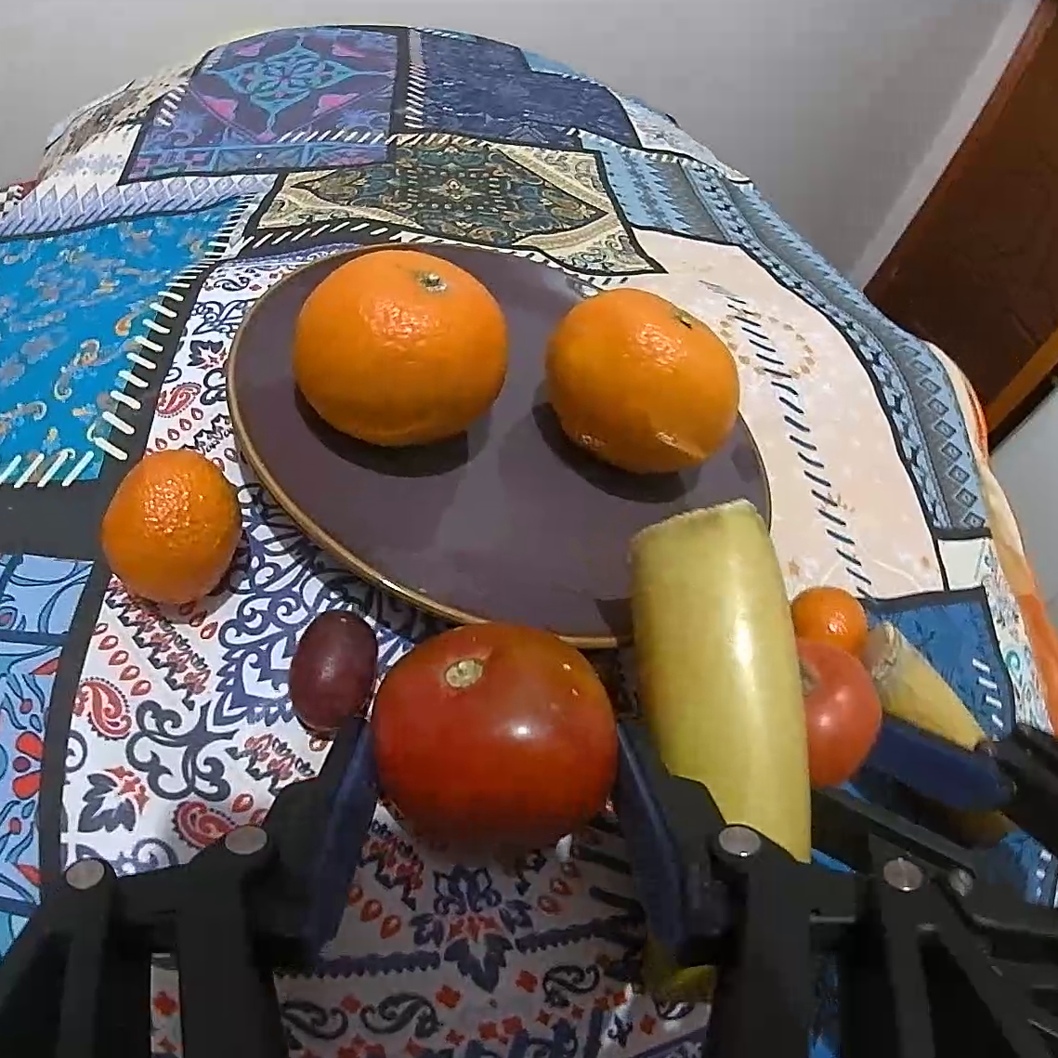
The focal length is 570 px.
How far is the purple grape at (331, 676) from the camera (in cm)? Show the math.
True size ≈ 2.8 cm
Endpoints: (311, 732), (355, 614)
Size in pixels = √((355 − 311)² + (732 − 614)²) = 126 px
Distance = focal length × true size / size in pixels = 570 × 2.8 / 126 = 12.7 cm
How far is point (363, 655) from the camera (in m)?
0.119
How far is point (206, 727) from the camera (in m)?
0.114
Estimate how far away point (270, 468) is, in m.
0.132
